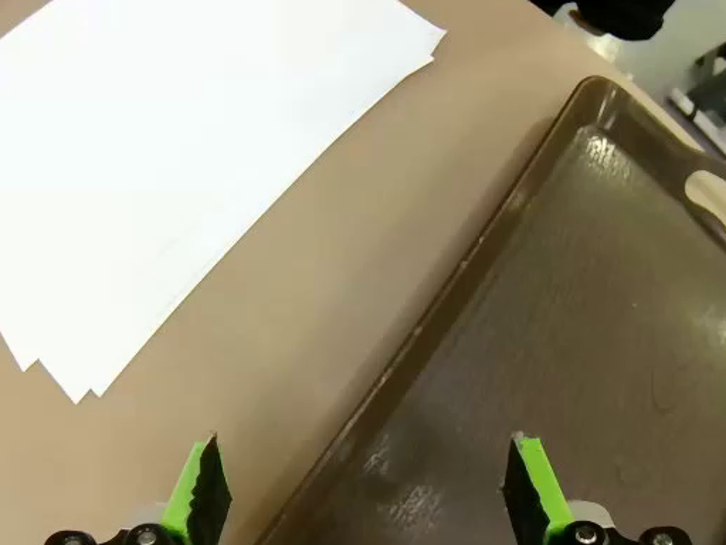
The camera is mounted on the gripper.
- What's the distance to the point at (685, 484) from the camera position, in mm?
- About 255 mm.
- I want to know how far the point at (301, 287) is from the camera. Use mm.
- About 254 mm.
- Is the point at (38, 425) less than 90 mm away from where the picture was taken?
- Nope.
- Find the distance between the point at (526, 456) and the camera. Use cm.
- About 11.8 cm.
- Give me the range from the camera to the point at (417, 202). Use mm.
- About 274 mm.
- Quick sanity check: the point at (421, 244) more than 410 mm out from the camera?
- Nope.
